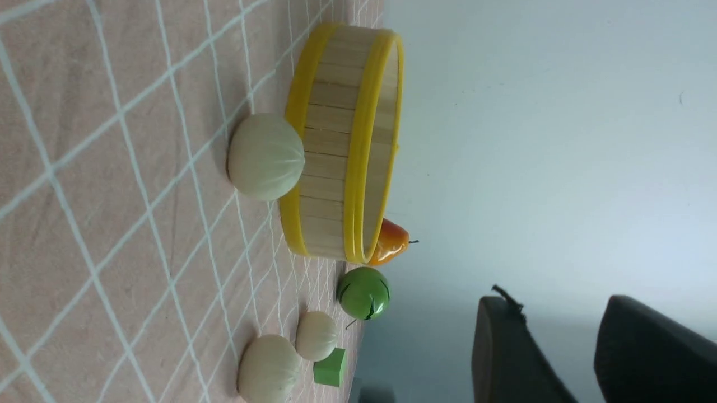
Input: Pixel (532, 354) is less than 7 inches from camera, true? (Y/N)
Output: Y
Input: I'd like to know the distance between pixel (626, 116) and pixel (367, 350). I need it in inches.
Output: 27.3 inches
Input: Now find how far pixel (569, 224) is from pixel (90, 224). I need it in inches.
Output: 33.5 inches
